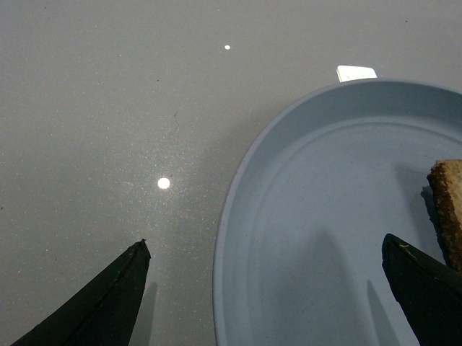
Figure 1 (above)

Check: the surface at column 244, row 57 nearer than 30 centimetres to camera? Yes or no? Yes
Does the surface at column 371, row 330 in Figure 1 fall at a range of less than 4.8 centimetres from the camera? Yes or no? No
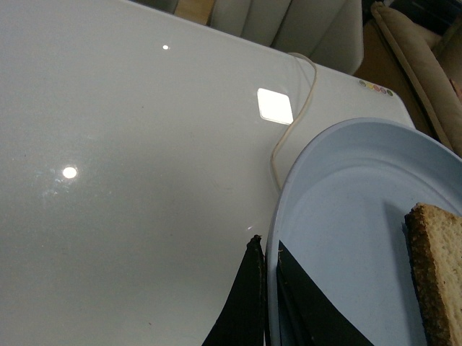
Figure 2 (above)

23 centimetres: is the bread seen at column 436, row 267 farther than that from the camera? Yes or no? No
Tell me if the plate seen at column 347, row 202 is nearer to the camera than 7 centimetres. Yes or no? No
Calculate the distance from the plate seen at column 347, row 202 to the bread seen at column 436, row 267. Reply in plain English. The real-world distance between the plate seen at column 347, row 202 and the bread seen at column 436, row 267 is approximately 4.8 centimetres.
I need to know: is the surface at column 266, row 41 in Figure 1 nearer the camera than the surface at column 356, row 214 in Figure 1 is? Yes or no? No
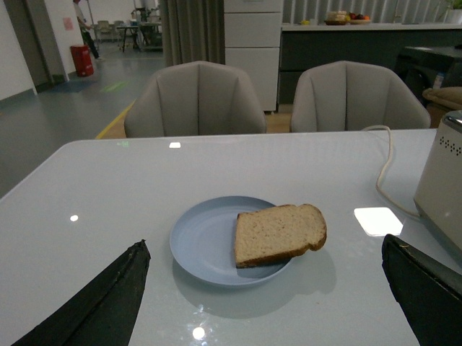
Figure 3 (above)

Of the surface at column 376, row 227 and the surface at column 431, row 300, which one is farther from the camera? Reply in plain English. Measured from the camera, the farther of the surface at column 431, row 300 and the surface at column 376, row 227 is the surface at column 376, row 227.
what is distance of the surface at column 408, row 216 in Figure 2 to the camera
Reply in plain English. From where the picture was taken, the surface at column 408, row 216 in Figure 2 is about 15.9 centimetres away.
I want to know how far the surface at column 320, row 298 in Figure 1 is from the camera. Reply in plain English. The surface at column 320, row 298 in Figure 1 is at a depth of 11.6 centimetres.
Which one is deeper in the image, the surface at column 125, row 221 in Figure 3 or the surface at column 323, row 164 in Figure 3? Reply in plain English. As for the surface at column 323, row 164 in Figure 3 and the surface at column 125, row 221 in Figure 3, the farther away is the surface at column 323, row 164 in Figure 3.
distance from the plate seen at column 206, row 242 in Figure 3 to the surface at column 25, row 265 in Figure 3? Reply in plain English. The distance of the plate seen at column 206, row 242 in Figure 3 from the surface at column 25, row 265 in Figure 3 is about 27.4 centimetres.
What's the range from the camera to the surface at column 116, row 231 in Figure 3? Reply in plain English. The photo places the surface at column 116, row 231 in Figure 3 at a depth of 49.3 centimetres.
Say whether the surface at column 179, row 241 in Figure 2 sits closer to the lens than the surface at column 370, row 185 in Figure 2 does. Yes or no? No
